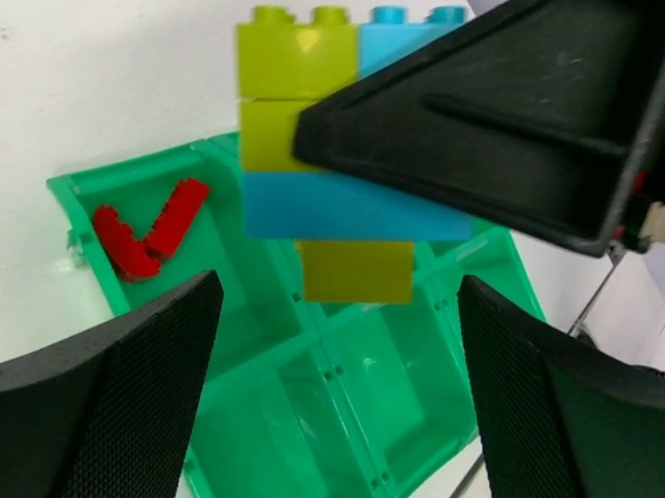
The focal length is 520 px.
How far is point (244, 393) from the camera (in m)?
0.424
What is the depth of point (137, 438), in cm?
9.5
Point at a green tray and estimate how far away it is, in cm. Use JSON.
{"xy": [335, 404], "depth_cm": 38.4}
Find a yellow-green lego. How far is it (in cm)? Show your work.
Pixel: (289, 60)
Endpoints: (237, 52), (357, 52)
Span in the image = 357 - 237 = 120 px
Physical span ≈ 3.1 cm
Depth = focal length * physical span / span in the image = 520 * 3.1 / 120 = 13.4 cm
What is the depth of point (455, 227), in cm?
14.0
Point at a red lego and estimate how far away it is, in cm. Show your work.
Pixel: (175, 220)
Endpoints: (153, 256), (197, 180)
Span in the image = sqrt((197 - 153)^2 + (256 - 180)^2) = 88 px
Physical span ≈ 6.7 cm
Depth = focal length * physical span / span in the image = 520 * 6.7 / 88 = 39.6 cm
